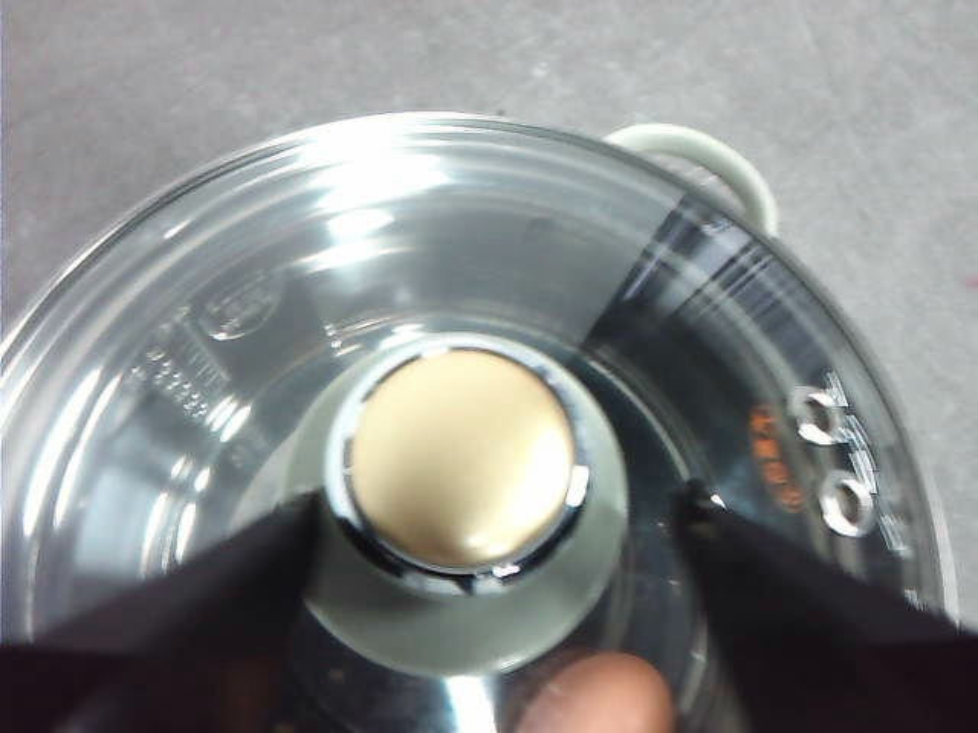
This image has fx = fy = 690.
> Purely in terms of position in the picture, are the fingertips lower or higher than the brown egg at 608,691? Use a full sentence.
In the picture, the fingertips appear higher than the brown egg at 608,691.
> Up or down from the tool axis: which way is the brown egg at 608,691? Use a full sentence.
For pointing at the brown egg at 608,691, the required vertical shift in the tool frame is down.
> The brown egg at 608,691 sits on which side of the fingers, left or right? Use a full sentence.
In this image, the brown egg at 608,691 sits on the gripper's right.
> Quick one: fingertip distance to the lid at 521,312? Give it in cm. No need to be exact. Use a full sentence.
The straight-line distance between the gripper tips and the lid at 521,312 is 12 centimetres.
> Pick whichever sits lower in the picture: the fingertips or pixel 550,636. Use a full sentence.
Pixel 550,636 is lower in the picture.
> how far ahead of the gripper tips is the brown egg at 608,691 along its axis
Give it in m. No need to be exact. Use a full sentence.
The remaining forward travel before the fingers are even with the brown egg at 608,691 is 0.05 metres.
